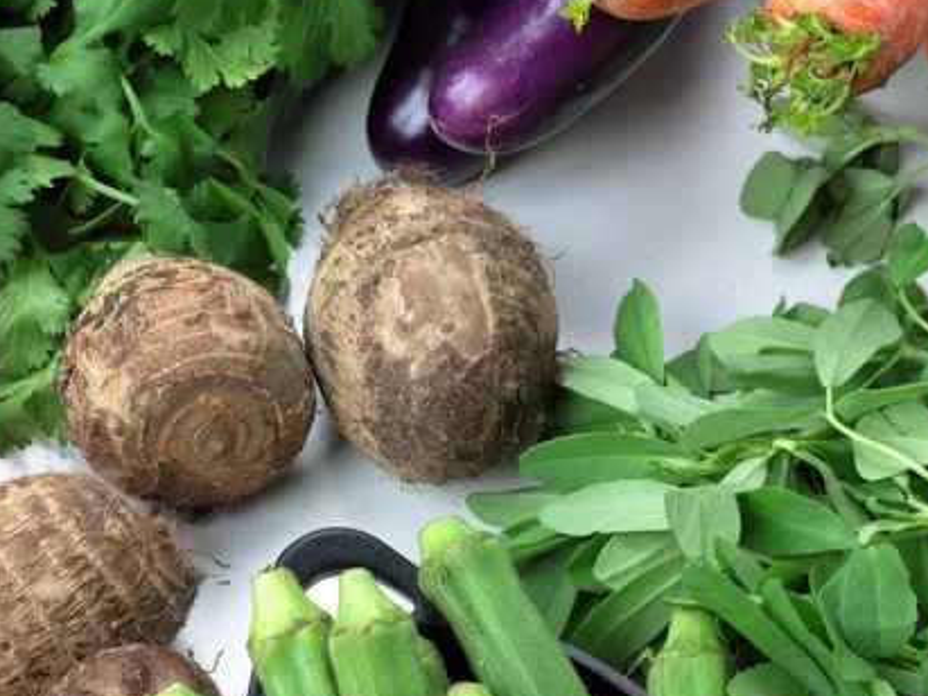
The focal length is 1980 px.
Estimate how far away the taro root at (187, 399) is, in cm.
38.3
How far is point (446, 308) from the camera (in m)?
0.38
